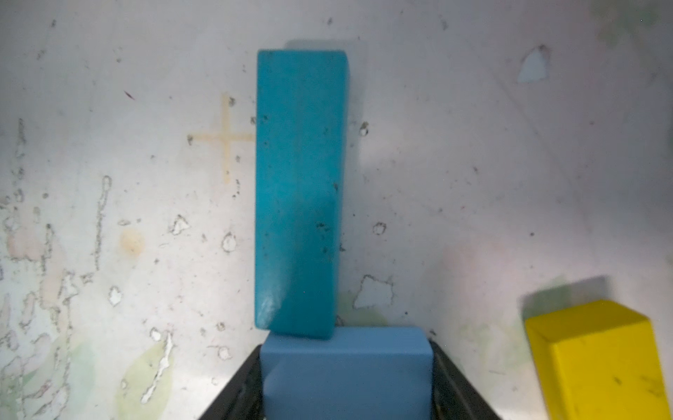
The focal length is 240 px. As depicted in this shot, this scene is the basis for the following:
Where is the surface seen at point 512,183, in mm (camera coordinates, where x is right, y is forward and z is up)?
(62, 83, 10)

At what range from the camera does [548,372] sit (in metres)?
0.08

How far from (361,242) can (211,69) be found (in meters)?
0.09

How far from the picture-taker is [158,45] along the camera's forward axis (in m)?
0.09

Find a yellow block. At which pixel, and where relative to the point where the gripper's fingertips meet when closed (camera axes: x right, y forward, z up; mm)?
(597, 363), offset (78, -20, 6)

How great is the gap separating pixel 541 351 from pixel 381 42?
4.55 inches

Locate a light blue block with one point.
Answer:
[345,370]

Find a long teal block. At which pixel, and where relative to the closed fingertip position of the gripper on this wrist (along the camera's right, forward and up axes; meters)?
(298,193), offset (-0.017, -0.016, 0.057)

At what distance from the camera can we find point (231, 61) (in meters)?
0.09

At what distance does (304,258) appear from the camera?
80 millimetres

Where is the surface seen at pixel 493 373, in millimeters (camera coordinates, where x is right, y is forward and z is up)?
(61, 92, -58)

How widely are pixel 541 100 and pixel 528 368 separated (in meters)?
0.09

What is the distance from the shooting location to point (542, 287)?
8.6 centimetres

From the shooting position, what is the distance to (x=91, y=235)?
0.354ft

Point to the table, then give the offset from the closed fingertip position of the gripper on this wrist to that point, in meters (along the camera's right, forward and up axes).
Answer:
(510, 145), offset (0.056, -0.012, 0.073)

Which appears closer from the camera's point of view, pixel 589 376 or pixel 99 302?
pixel 589 376

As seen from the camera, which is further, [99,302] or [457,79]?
[99,302]

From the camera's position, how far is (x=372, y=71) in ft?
0.27

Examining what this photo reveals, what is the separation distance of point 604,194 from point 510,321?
52mm

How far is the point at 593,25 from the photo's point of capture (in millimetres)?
75

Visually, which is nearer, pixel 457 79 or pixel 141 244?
pixel 457 79
